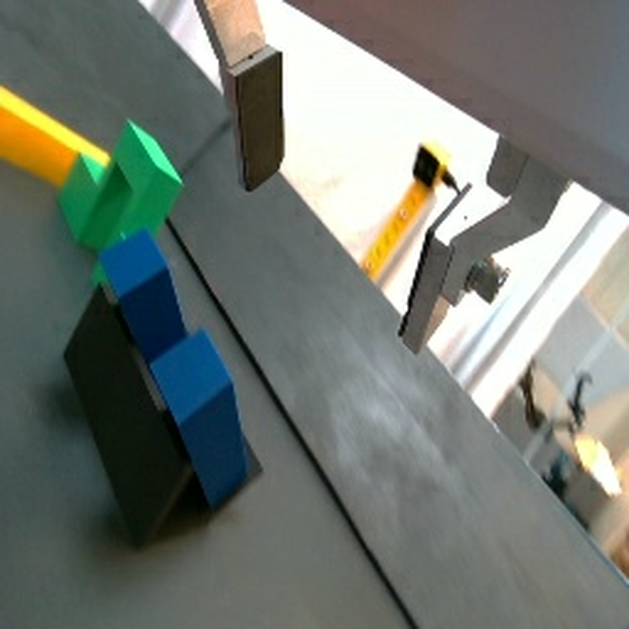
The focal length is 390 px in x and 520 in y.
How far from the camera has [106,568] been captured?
0.626ft

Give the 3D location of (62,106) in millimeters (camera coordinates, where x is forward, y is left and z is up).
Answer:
(451, 289, 187)

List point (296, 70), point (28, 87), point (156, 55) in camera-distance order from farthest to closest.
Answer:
point (296, 70) > point (156, 55) > point (28, 87)

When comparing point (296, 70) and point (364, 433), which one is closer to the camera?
point (364, 433)

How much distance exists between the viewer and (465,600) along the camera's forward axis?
364 mm

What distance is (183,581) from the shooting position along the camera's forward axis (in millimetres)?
216

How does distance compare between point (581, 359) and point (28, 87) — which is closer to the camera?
point (28, 87)

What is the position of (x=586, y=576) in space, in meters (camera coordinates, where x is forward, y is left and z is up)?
(0.388, -0.283, -0.198)

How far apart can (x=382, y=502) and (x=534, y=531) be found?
0.540ft

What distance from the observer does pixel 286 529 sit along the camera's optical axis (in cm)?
31.4

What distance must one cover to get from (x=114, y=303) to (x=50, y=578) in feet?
0.396

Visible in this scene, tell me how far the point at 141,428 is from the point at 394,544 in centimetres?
27.4

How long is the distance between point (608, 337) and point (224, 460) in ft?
9.005

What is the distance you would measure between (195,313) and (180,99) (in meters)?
0.313

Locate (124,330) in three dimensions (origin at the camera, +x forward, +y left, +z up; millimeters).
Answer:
(236, 113, -6)

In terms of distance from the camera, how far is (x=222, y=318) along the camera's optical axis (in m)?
0.496

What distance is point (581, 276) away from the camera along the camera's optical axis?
49.4 centimetres

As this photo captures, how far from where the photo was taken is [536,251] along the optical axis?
507 millimetres

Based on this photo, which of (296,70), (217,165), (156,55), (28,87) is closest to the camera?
(28,87)

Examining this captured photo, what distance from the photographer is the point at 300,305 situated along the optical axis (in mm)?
516

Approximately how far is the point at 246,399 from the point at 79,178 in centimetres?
23.2

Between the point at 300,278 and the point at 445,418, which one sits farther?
the point at 300,278

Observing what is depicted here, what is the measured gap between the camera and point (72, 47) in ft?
1.512
